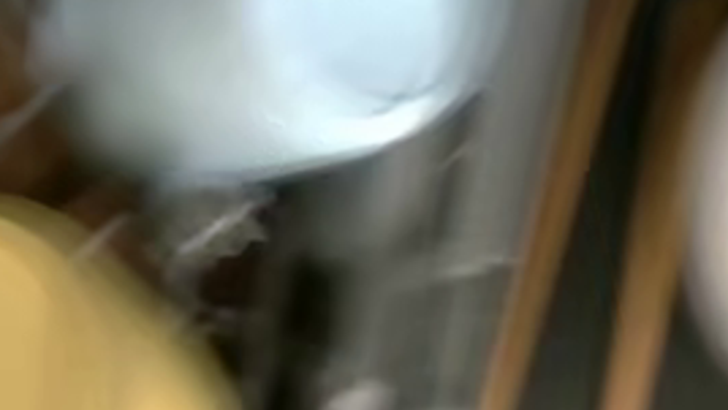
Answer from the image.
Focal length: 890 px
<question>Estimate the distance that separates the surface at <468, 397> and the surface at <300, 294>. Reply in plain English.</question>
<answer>About 0.080 m apart.</answer>
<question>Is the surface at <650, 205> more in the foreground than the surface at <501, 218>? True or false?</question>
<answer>false</answer>
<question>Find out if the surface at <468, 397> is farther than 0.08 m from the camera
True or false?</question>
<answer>true</answer>
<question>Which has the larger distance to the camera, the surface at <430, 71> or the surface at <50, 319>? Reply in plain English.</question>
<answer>The more distant is the surface at <430, 71>.</answer>
